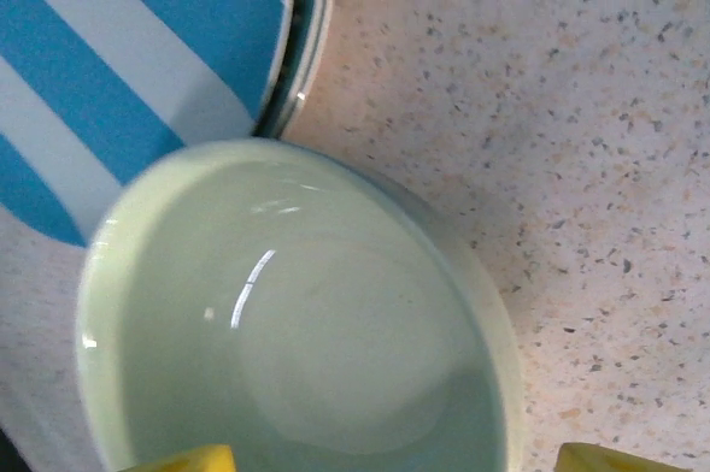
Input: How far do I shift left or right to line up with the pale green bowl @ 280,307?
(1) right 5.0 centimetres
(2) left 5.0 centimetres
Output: 2
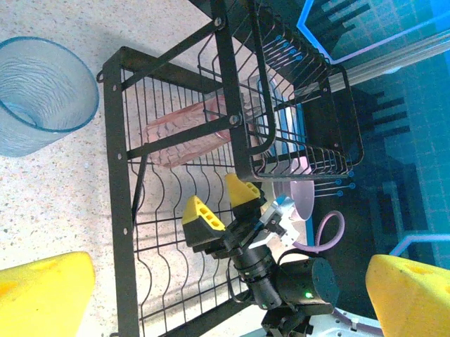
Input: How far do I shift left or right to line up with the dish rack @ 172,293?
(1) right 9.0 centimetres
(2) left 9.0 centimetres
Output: 2
